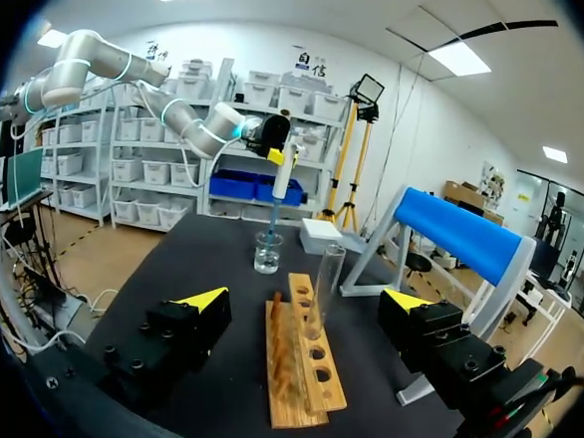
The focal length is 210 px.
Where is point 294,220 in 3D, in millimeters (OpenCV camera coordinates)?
(28, 16, 2415)

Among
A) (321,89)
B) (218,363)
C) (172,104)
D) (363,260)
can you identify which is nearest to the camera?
(218,363)

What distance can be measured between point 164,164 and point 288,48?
1.867 metres

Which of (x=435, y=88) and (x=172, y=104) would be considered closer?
(x=172, y=104)

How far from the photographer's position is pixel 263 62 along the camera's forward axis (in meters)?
1.888

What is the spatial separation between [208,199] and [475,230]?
1.966m

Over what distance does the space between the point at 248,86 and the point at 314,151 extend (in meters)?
0.885

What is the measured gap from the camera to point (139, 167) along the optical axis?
5.928ft

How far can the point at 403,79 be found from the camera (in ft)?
6.854

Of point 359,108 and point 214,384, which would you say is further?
point 359,108

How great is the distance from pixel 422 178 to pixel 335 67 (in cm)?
197.2

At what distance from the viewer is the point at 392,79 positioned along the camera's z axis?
2.085 m

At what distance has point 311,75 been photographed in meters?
2.008

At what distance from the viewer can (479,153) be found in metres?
2.606

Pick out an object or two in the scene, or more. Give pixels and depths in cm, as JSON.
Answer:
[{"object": "tube", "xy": [330, 283], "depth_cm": 19.8}, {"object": "rack", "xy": [300, 357], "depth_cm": 20.2}]

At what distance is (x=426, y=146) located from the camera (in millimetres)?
2473

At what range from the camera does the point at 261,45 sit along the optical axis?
180.2 centimetres

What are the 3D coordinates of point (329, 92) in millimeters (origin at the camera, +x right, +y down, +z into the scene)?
(411, -1476, 2097)
